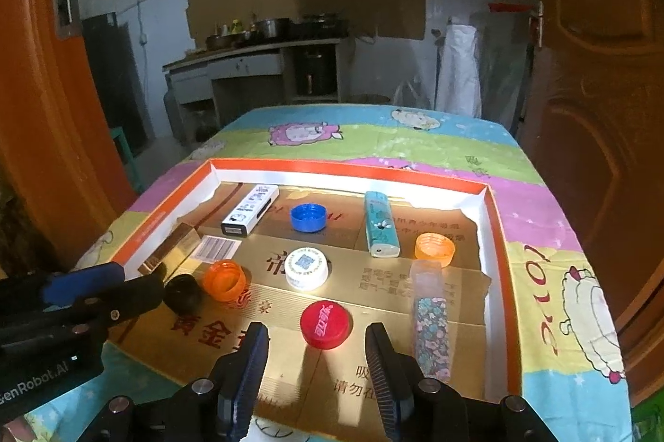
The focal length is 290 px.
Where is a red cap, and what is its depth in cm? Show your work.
Position in the image: (325, 324)
Edge pixels: (300, 325), (352, 325)
Size in pixels = 352 - 300 = 52 px
Actual size ≈ 3.2 cm
Distance from the camera = focal length * actual size / size in pixels = 290 * 3.2 / 52 = 17.8 cm
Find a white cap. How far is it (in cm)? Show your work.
Position in the image: (306, 267)
Edge pixels: (285, 273), (328, 264)
Size in pixels = sqrt((328 - 285)^2 + (273 - 264)^2) = 44 px
Actual size ≈ 3.0 cm
Distance from the camera = focal length * actual size / size in pixels = 290 * 3.0 / 44 = 19.8 cm
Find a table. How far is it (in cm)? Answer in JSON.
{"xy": [561, 262], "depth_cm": 20.4}
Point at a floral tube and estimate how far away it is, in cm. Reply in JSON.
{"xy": [431, 333], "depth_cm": 15.0}
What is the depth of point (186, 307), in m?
0.194
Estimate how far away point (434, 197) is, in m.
0.258
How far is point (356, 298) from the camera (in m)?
0.194
